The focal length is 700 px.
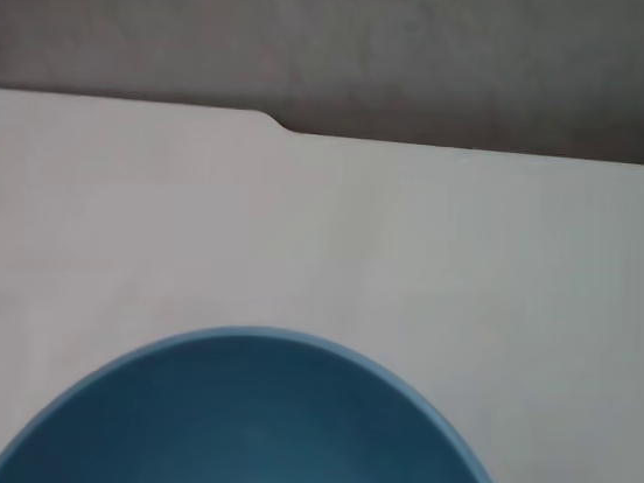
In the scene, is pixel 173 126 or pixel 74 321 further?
pixel 173 126

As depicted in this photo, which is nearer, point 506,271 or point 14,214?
point 506,271

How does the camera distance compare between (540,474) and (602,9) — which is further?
(602,9)

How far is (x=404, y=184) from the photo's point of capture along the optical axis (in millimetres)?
483

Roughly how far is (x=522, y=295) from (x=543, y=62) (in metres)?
0.17

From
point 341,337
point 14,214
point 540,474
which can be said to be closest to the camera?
point 540,474

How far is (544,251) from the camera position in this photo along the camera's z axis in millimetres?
406

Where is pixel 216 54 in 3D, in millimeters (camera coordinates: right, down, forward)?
(-89, -158, 599)

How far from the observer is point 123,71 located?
2.224 feet

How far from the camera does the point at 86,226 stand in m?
0.55

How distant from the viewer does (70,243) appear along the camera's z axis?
1.754ft

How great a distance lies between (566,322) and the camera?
0.37m

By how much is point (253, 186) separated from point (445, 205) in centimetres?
15.0

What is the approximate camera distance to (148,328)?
1.455 feet

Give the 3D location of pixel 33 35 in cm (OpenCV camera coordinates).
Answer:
(-28.4, -20.3, 70.5)

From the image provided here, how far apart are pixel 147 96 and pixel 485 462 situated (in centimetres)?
50.0

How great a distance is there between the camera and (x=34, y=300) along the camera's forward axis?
0.49 m

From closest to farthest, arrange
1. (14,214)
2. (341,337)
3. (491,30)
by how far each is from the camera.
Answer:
(341,337)
(491,30)
(14,214)

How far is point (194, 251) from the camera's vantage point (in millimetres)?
488

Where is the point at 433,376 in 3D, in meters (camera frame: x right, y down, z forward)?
(0.057, 0.069, 0.363)

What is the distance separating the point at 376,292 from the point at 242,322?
0.08 metres

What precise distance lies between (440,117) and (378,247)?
0.14 metres

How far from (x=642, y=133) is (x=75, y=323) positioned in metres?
0.39
